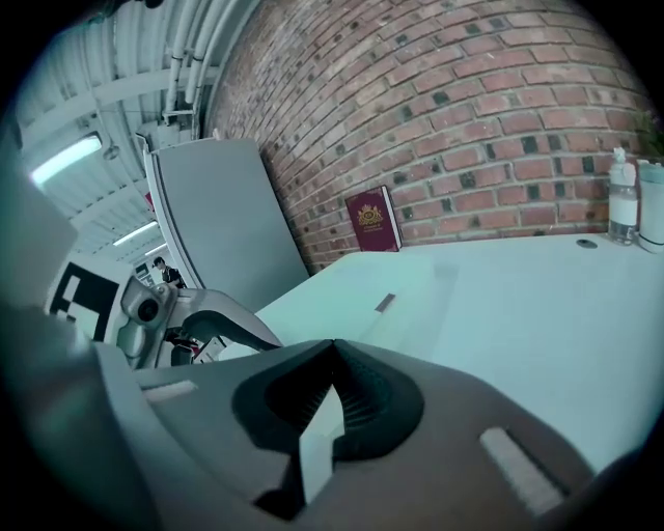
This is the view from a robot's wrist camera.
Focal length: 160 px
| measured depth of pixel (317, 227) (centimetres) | 75.4 |
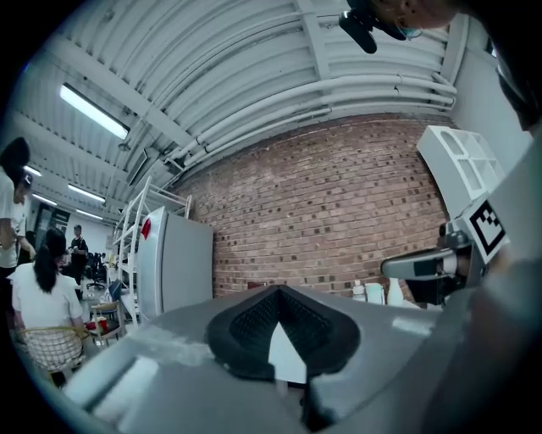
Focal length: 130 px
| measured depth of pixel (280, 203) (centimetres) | 108.4 |
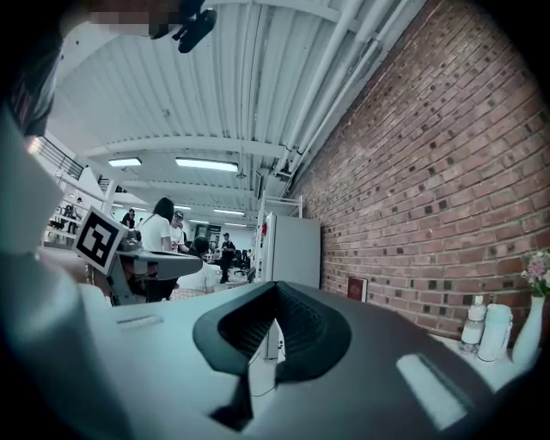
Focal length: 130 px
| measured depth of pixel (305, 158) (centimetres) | 213.3 |
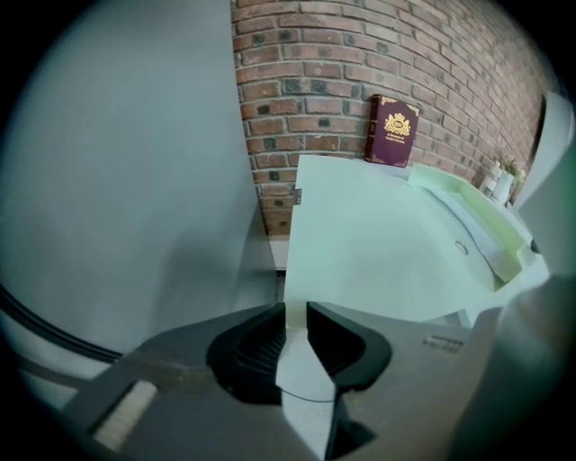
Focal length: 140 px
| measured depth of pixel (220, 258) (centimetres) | 25.5 |
